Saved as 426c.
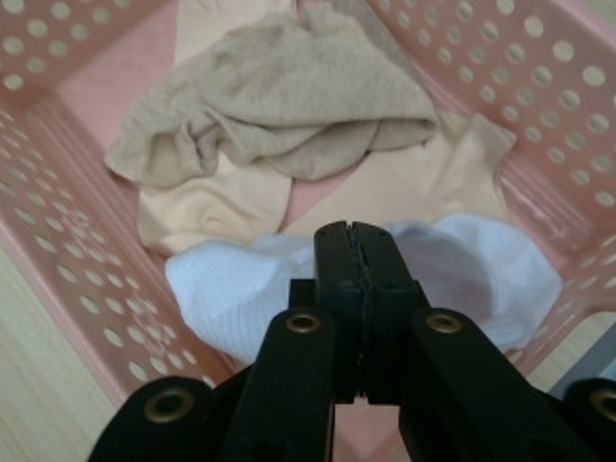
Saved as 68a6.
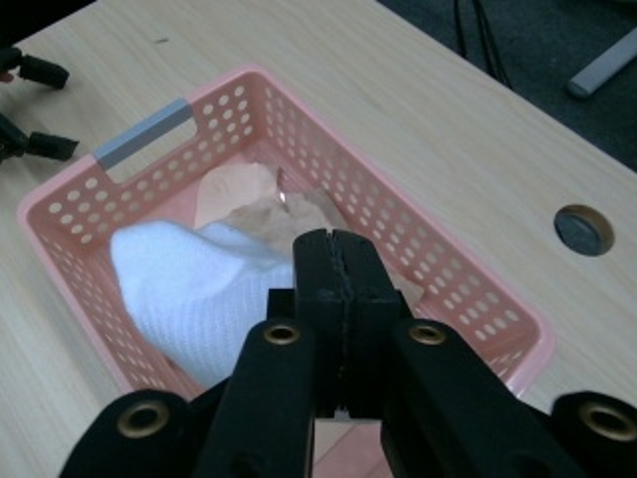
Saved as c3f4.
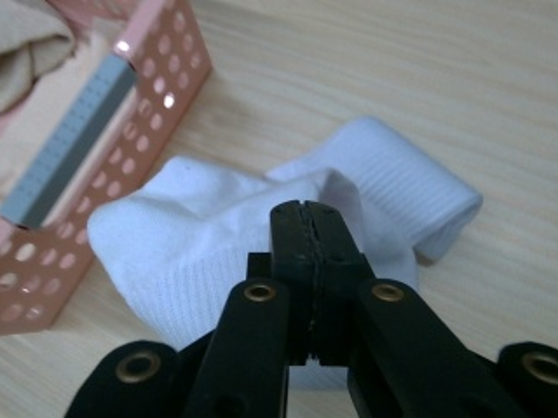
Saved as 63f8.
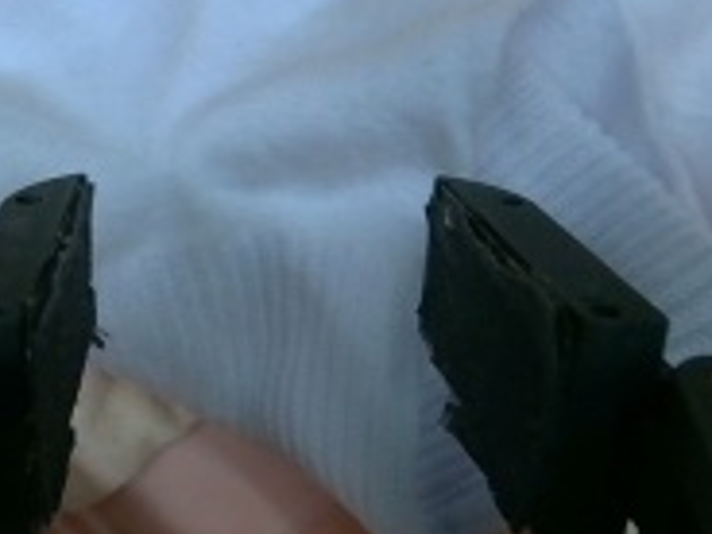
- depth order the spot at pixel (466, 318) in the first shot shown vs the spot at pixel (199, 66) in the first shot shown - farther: the spot at pixel (199, 66) in the first shot shown
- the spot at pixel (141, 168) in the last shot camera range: 10.2 centimeters
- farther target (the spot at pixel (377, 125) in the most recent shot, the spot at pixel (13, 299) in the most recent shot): the spot at pixel (377, 125) in the most recent shot
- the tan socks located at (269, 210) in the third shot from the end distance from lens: 35.5 centimeters
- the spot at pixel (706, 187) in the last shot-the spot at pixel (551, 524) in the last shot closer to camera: the spot at pixel (551, 524) in the last shot
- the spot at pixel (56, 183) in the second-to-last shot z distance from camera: 14.7 centimeters
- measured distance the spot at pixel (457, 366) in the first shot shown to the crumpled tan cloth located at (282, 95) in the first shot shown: 17.8 centimeters
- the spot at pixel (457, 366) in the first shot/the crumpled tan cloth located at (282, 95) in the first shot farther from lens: the crumpled tan cloth located at (282, 95) in the first shot
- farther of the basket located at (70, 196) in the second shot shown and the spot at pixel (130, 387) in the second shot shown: the basket located at (70, 196) in the second shot shown
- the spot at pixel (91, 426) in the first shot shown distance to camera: 20.9 centimeters
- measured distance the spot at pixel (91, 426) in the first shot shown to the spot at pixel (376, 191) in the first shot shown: 18.7 centimeters
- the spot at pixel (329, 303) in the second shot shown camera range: 8.2 centimeters
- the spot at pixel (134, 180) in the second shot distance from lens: 33.2 centimeters
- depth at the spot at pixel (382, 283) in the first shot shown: 8.2 centimeters
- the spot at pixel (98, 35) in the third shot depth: 24.4 centimeters
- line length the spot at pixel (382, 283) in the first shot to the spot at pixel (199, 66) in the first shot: 19.4 centimeters
